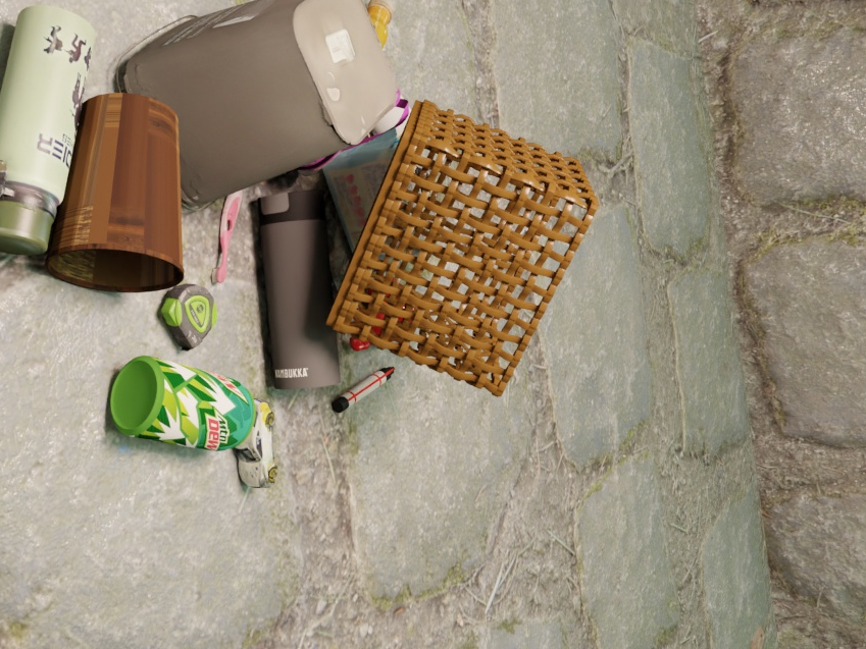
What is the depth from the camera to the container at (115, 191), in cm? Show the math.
Edge pixels: (114, 92), (114, 292)
True span across the line of sight ≈ 19.8 cm
Span in pixels = 292 - 92 = 200 px
Focal length ≈ 940 px
Depth = focal length * true span / span in pixels = 940 * 19.8 / 200 = 93.1 cm
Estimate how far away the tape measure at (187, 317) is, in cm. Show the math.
Edge pixels: (168, 290), (201, 342)
True span across the line of sight ≈ 6.8 cm
Span in pixels = sqrt((201 - 168)^2 + (342 - 290)^2) = 62 px
Depth = focal length * true span / span in pixels = 940 * 6.8 / 62 = 103.1 cm
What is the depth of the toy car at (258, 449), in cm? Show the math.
Edge pixels: (255, 400), (259, 488)
True span across the line of sight ≈ 10.3 cm
Span in pixels = sqrt((259 - 255)^2 + (488 - 400)^2) = 88 px
Depth = focal length * true span / span in pixels = 940 * 10.3 / 88 = 110.0 cm
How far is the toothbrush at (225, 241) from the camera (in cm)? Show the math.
Edge pixels: (234, 192), (215, 284)
True span across the line of sight ≈ 11.3 cm
Span in pixels = sqrt((234 - 215)^2 + (284 - 192)^2) = 94 px
Depth = focal length * true span / span in pixels = 940 * 11.3 / 94 = 113.0 cm
